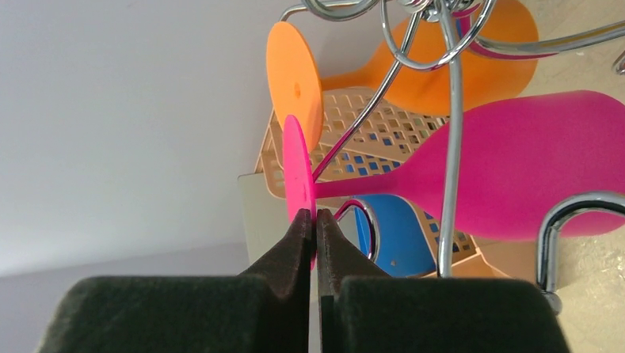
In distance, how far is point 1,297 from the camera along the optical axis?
80.0cm

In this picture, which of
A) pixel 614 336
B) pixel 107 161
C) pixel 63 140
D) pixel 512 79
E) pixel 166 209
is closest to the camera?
pixel 512 79

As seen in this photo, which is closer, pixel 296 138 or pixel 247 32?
pixel 296 138

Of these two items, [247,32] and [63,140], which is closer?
[247,32]

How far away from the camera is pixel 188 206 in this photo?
741 millimetres

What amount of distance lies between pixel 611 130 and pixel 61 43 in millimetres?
465

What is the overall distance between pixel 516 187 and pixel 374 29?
37.6 centimetres

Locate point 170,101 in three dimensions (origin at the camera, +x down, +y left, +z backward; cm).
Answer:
(-10.1, 19.1, -46.7)

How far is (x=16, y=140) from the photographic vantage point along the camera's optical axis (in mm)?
456

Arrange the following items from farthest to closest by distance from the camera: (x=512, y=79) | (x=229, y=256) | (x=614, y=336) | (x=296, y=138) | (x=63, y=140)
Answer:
(x=229, y=256), (x=63, y=140), (x=614, y=336), (x=512, y=79), (x=296, y=138)

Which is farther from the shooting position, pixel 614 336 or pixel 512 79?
pixel 614 336

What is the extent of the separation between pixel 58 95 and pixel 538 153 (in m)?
0.489

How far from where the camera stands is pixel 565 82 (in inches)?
14.69

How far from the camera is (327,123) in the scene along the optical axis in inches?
16.90

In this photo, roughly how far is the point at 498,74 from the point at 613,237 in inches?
9.96

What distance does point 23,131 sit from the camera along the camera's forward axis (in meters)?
0.446

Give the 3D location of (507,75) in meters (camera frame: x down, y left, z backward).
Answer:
(-0.068, -0.132, -0.229)

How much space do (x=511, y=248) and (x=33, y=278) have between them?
1.021 m

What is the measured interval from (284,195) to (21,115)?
1.149 ft

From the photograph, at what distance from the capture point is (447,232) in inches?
4.71

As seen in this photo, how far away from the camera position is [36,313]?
0.802m

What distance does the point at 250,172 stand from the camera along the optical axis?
684mm

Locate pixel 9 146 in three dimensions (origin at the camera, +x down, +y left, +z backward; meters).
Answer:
(-0.040, 0.406, -0.462)
